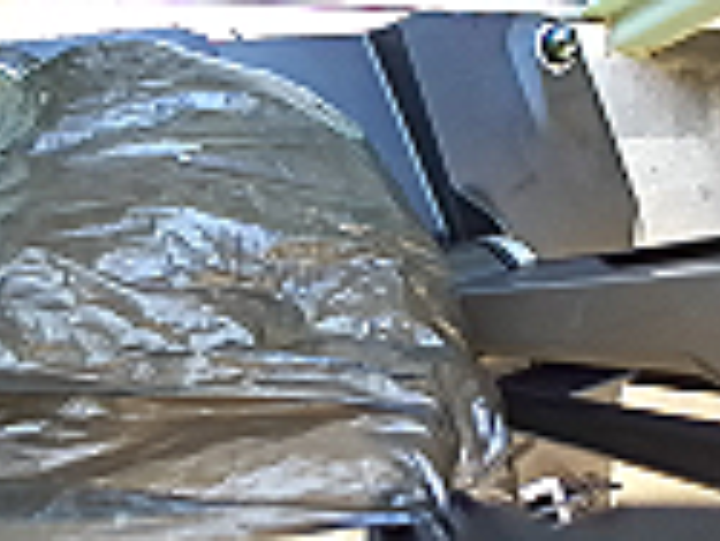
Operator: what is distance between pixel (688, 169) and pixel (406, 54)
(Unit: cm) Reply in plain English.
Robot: approx 84.7 centimetres
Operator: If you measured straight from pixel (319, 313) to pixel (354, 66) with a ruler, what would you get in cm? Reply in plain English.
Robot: 45.0 centimetres
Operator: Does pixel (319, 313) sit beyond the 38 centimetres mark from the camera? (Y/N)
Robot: N
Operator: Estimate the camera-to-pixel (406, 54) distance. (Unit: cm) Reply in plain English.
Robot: Roughly 53.1 centimetres.
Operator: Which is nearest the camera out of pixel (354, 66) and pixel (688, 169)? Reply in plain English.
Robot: I'd say pixel (354, 66).
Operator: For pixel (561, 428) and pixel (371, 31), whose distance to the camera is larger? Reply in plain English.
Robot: Pixel (371, 31) is deeper.
